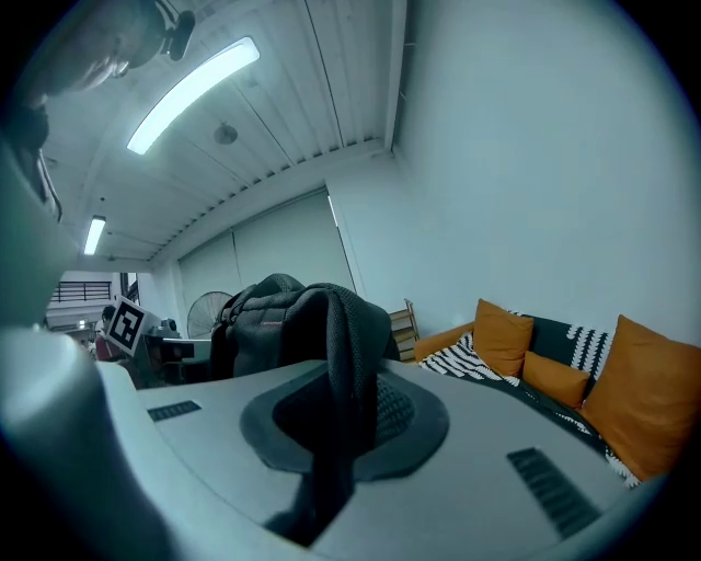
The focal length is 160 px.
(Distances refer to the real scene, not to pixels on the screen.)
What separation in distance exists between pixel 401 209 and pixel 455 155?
0.945 meters

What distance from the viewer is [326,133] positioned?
1.633m

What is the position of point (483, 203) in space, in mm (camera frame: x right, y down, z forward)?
(879, -486, 895)

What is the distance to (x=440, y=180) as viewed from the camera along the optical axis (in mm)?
1283

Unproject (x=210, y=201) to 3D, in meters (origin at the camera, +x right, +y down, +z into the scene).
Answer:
(-2.221, -1.164, 1.999)

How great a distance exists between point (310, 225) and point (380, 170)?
1.192 meters

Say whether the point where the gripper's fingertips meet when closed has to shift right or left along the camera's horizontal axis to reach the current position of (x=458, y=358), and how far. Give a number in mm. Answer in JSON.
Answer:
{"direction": "right", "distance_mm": 769}

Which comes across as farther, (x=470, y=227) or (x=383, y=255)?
(x=383, y=255)

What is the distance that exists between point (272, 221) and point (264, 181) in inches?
24.00

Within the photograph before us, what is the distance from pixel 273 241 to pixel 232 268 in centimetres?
85.9

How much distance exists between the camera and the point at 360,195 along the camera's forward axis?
6.460 feet

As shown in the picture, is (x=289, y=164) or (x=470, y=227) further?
(x=289, y=164)

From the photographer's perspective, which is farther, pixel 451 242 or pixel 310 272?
pixel 310 272

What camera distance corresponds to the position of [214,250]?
237.7cm

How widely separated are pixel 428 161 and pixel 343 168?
113.9 cm

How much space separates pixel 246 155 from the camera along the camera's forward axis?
5.094 ft

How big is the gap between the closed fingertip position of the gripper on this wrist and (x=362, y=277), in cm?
183.0

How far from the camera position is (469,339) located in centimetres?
108.2

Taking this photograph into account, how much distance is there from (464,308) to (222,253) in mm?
3480

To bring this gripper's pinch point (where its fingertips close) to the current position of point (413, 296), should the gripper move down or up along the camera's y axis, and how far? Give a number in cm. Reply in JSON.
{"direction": "down", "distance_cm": 19.1}

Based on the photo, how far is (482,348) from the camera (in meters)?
0.896

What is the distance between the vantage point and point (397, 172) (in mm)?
1921

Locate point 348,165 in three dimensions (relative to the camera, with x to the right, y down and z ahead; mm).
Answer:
(-54, -1475, 2002)

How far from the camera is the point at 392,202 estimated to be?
1912 mm

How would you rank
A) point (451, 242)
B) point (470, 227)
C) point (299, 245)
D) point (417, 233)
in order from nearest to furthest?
point (470, 227) → point (451, 242) → point (417, 233) → point (299, 245)

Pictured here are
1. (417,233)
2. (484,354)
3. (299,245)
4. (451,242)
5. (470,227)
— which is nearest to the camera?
(484,354)

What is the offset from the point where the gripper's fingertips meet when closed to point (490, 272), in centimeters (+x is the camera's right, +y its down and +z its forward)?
(101.0, -7.6, 90.5)
